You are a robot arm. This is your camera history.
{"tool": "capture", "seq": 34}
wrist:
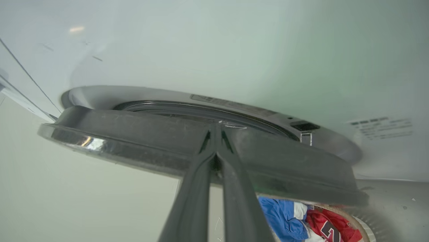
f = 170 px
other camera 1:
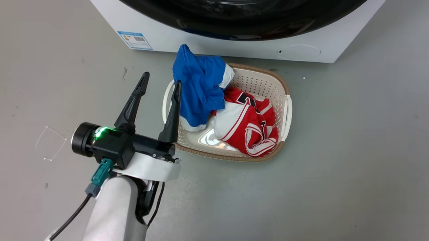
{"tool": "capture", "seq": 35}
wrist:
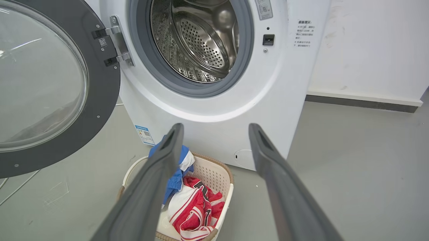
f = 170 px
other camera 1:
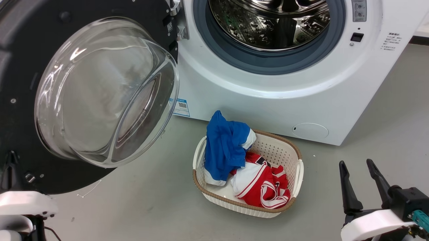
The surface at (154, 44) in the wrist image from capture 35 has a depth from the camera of 54.0 cm.
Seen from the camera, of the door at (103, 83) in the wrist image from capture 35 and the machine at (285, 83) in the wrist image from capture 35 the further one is the door.
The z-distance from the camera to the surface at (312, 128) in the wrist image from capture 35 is 80.7 cm.
